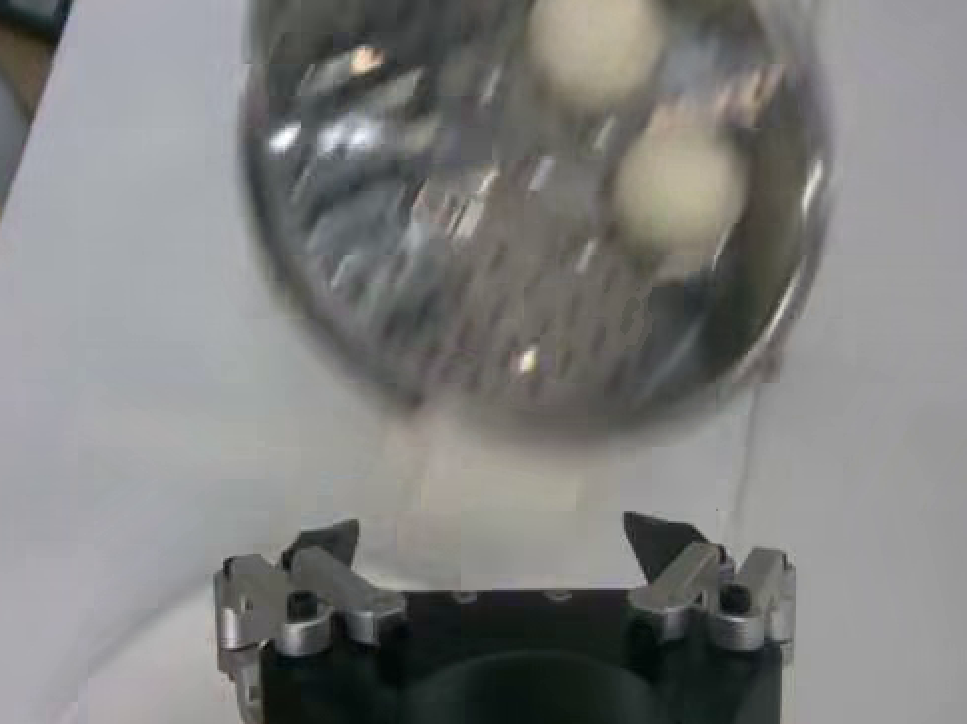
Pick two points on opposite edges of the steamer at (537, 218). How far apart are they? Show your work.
Actual size ≈ 28.9 cm
Edges: (256, 218), (826, 218)
Size in pixels = 826 - 256 = 570 px
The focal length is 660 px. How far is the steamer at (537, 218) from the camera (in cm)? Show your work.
Distance from the camera = focal length × actual size / size in pixels = 660 × 28.9 / 570 = 33.5 cm
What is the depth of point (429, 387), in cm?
34.0
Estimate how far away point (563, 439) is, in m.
0.304
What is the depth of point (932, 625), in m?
0.547
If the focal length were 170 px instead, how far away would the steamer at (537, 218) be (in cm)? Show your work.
Distance from the camera = focal length × actual size / size in pixels = 170 × 28.9 / 570 = 8.6 cm
